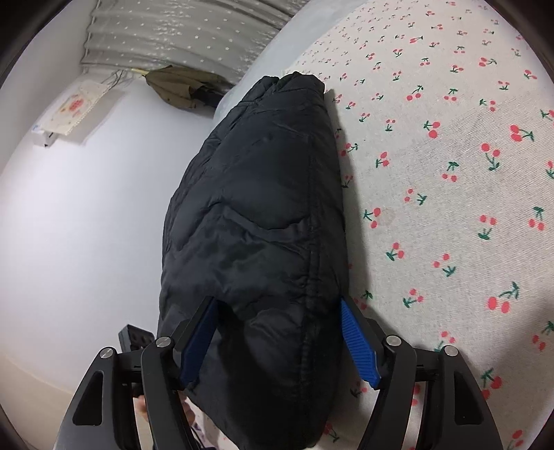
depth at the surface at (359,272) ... 16.9 centimeters
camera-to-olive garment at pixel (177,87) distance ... 159.1 centimeters
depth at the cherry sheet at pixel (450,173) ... 11.3 centimeters
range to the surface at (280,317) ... 11.2 centimeters
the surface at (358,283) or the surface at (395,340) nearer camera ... The surface at (395,340)
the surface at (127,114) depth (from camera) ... 152.2 centimeters
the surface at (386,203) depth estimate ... 16.0 centimeters
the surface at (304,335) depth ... 10.7 centimeters
